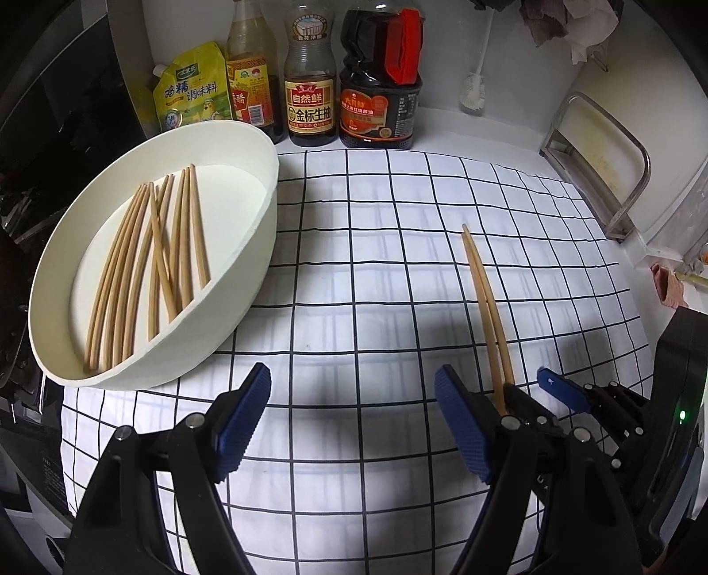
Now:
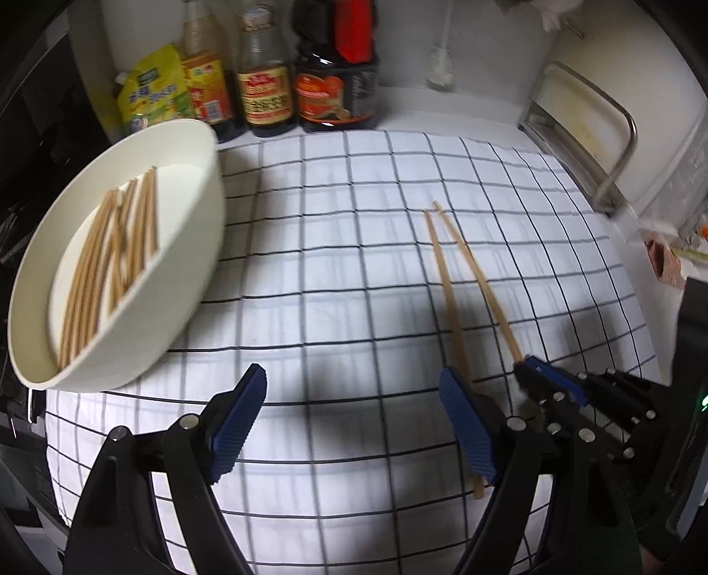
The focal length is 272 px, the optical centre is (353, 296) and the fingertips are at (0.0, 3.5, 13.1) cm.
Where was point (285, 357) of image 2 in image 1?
[338, 363]
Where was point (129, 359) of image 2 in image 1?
[183, 359]
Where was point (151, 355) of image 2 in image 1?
[201, 356]
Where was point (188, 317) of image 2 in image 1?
[240, 320]
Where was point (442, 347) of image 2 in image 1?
[477, 358]
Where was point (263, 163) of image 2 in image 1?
[309, 173]
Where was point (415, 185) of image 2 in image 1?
[451, 207]
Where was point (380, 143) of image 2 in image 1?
[419, 164]
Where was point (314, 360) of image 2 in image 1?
[365, 367]
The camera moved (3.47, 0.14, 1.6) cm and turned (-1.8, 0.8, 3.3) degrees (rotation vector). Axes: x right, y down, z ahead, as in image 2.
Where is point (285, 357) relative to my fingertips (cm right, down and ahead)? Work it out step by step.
Same point in image 1: (338, 363)
Lens distortion: small
With the camera's turn undone = (338, 363) rotated by (1.8, -0.8, -3.3) degrees = (338, 355)
Parallax in x = 338 - 285 = 53 px
Pixels from centre = 338 - 353 = -15 px
Depth = (focal length · move right - pixels from centre · move ahead) / parallax = (272 · 3.47 - (-15) · 1.6) / 53 = (943.84 - (-24)) / 53 = 967.84 / 53 = 18.3 cm
Right of the camera ≈ -4.7 cm
Down from the camera ≈ 4.2 cm
From the fingertips = (right, down, depth) - fingertips = (-4.7, 4.2, 18.3) - (0.0, 3.5, 13.1) = (-4.7, 0.7, 5.2) cm
Between the fingers? no
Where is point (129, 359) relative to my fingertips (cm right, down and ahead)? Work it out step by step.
Same point in image 1: (183, 359)
Lens distortion: too large to triangulate
Estimated depth ≈ 12.3 cm
Right of the camera ≈ -14.0 cm
Down from the camera ≈ 3.9 cm
From the fingertips = (right, down, depth) - fingertips = (-14.0, 3.9, 12.3) - (0.0, 3.5, 13.1) = (-14.0, 0.4, -0.8) cm
Between the fingers? no
